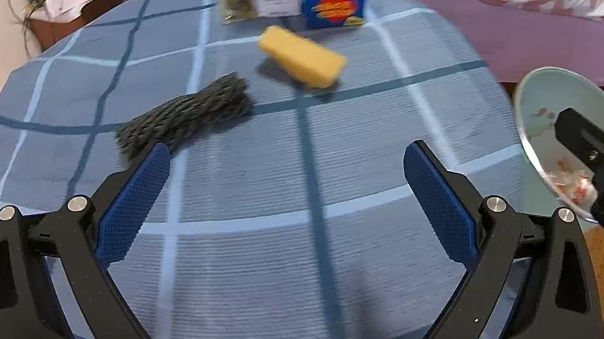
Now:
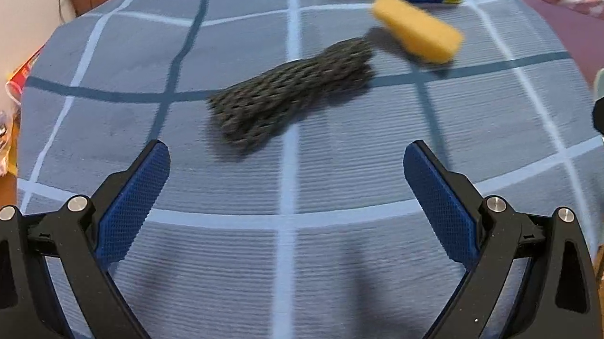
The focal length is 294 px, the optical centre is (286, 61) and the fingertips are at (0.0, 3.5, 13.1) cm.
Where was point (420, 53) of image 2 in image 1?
[305, 80]
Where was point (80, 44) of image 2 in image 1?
[30, 86]
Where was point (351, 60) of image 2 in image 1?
[223, 94]
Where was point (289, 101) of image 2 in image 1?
[173, 130]
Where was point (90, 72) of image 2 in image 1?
[39, 109]
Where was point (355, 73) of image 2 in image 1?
[231, 104]
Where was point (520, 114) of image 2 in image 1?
[408, 132]
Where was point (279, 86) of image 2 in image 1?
[163, 119]
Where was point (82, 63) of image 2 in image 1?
[32, 102]
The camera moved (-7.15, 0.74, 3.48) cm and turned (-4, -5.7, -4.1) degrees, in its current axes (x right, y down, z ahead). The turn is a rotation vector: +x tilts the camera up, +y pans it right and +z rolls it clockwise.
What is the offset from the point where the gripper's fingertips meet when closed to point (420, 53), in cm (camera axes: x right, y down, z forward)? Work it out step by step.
Match in image 1: (305, 80)
Lens distortion: too large to triangulate
Depth by eye ≈ 23.4 cm
Right of the camera ≈ 11.6 cm
Down from the camera ≈ -0.7 cm
Offset = (right, down, depth) − fingertips = (11.6, -0.7, 23.4) − (0.0, 3.5, 13.1) = (11.6, -4.2, 10.3) cm
Between the fingers? no
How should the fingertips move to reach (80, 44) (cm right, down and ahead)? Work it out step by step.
Match in image 1: (30, 86)
Lens distortion: too large to triangulate
Depth by eye ≈ 25.2 cm
Right of the camera ≈ -21.6 cm
Down from the camera ≈ -1.8 cm
Offset = (right, down, depth) − fingertips = (-21.6, -1.8, 25.2) − (0.0, 3.5, 13.1) = (-21.6, -5.3, 12.1) cm
Between the fingers? no
